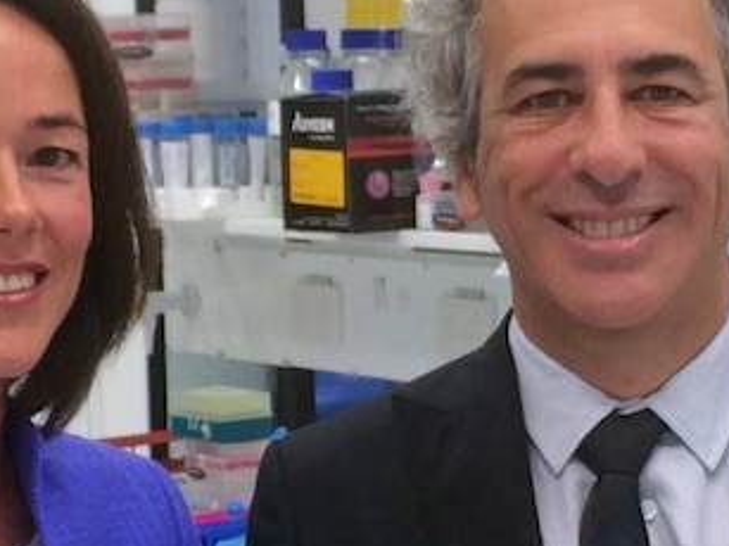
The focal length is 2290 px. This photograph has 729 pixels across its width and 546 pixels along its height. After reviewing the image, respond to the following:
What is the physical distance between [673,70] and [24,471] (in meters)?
0.55

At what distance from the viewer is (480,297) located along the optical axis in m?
3.10

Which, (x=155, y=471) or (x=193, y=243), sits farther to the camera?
(x=193, y=243)

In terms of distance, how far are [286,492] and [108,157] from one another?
28 centimetres

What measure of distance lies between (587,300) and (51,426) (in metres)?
0.45

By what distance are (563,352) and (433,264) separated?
1.59m

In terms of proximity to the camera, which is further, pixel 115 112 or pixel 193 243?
pixel 193 243

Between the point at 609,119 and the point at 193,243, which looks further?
the point at 193,243

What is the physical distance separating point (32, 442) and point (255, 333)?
6.18ft

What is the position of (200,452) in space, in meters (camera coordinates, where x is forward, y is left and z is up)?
(3.44, 0.25, -0.27)

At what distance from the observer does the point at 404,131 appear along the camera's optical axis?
291 centimetres

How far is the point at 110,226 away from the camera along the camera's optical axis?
171cm

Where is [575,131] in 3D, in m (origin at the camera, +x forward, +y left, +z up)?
(1.53, -0.14, 0.09)

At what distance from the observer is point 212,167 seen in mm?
3260

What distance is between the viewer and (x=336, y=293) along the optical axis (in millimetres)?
3369

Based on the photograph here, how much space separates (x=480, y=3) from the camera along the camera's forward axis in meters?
1.61

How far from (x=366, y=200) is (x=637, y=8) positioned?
54.4 inches

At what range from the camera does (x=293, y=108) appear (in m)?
2.95

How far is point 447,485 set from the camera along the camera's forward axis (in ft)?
5.16

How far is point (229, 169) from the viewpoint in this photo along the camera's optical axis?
3244 millimetres

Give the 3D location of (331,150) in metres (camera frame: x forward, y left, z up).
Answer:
(2.90, 0.04, 0.15)
